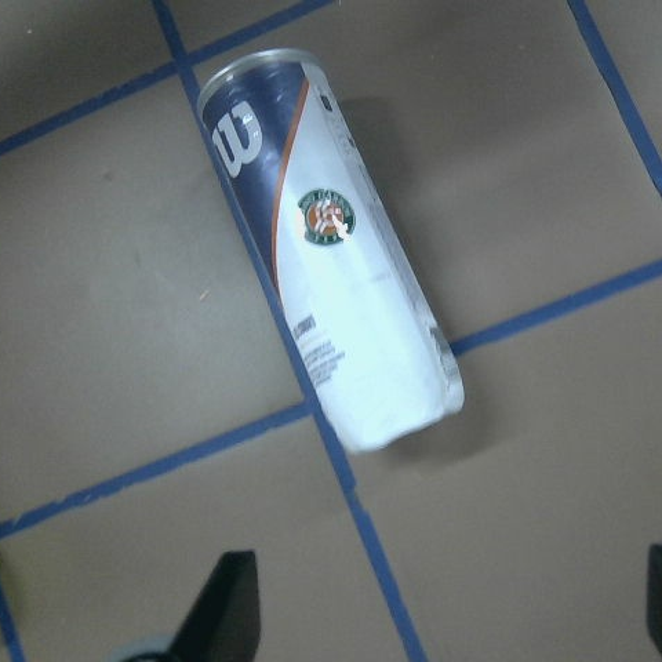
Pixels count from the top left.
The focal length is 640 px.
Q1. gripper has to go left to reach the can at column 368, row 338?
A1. Yes.

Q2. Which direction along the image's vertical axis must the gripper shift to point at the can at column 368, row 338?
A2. Up.

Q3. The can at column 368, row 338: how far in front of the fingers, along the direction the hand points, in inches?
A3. Approx. 6.1 inches.

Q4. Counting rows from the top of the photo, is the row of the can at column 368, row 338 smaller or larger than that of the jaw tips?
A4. Smaller.

